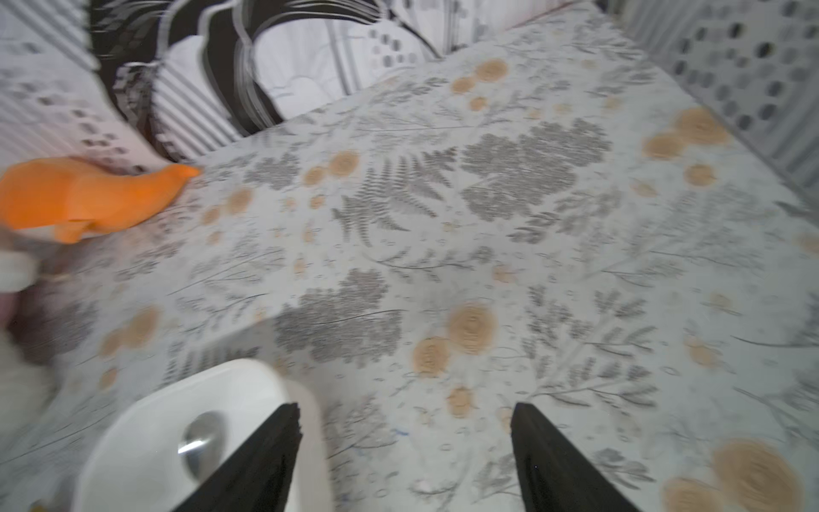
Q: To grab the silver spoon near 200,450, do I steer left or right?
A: Left.
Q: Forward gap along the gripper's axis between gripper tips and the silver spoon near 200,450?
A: 3.1in.
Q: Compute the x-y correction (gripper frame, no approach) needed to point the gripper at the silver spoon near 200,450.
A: Left by 6.7in, then down by 5.9in.
